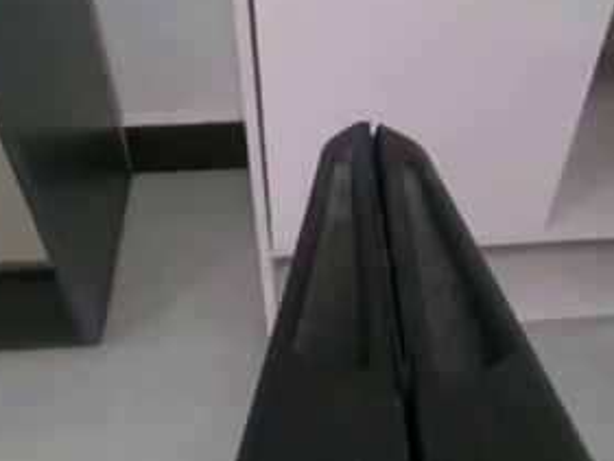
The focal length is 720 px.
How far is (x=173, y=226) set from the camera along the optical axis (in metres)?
0.774

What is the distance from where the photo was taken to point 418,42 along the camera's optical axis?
17.98 inches

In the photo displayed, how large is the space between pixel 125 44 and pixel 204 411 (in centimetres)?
37.1

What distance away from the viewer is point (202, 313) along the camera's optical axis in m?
0.708

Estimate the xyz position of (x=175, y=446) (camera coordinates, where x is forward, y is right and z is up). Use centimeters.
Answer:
(62.5, -11.2, -18.4)

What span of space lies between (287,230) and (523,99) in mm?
208

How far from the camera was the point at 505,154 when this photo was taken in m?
0.531

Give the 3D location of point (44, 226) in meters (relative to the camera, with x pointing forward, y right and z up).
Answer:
(0.564, -0.206, 0.004)

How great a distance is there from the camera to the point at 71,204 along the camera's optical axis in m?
0.615

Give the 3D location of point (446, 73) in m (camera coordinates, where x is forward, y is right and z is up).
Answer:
(0.475, 0.094, 0.106)

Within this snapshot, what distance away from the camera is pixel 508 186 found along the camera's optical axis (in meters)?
0.556

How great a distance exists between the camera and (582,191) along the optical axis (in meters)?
0.622

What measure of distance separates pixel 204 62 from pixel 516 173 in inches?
14.21

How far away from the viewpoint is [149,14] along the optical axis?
0.702 m

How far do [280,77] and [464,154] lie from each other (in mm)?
152

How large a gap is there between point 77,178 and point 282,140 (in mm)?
225

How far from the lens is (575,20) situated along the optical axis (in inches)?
17.70

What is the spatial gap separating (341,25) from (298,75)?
0.047 metres
